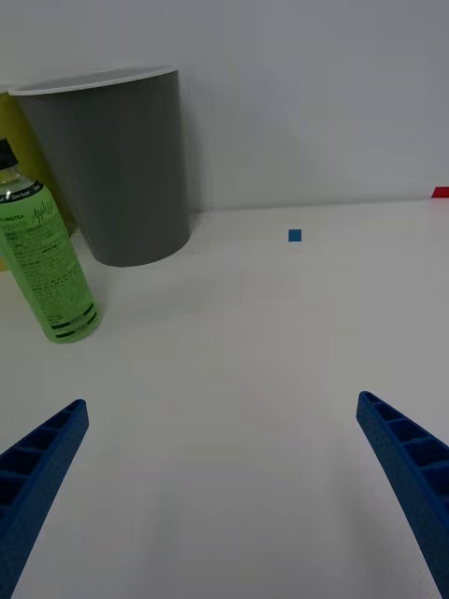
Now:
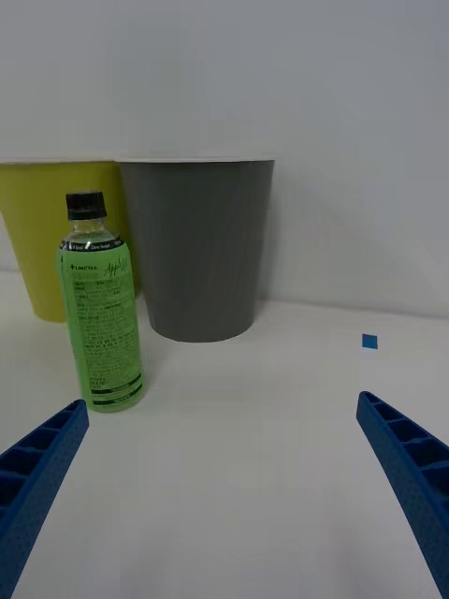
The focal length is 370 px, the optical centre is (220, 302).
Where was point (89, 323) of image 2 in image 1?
[31, 268]
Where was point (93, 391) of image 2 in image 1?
[53, 327]
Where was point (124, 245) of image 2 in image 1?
[44, 188]
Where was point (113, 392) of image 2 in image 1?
[72, 324]
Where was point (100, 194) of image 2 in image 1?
[5, 141]
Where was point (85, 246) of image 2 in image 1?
[6, 197]
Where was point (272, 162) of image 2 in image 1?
[176, 72]
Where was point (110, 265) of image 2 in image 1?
[36, 211]
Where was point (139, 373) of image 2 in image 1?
[91, 303]
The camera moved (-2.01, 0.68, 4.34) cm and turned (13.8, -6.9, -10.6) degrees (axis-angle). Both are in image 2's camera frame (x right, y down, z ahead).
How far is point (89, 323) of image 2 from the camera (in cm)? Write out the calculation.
Match in image 1: (31, 268)
Lens distortion: small
Corrected for the turn = (31, 268) rotated by (-13.8, 6.9, 10.6) degrees = (85, 328)
Disparity in y = 328 - 323 = 5 px, too small to triangulate
Depth by eye ~ 31.9 cm
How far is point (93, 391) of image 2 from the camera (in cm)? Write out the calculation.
Match in image 1: (53, 327)
Lens distortion: small
Corrected for the turn = (53, 327) rotated by (-13.8, 6.9, 10.6) degrees = (89, 388)
Disparity in x = 89 - 93 = -4 px, too small to triangulate
Depth by eye ~ 34.8 cm
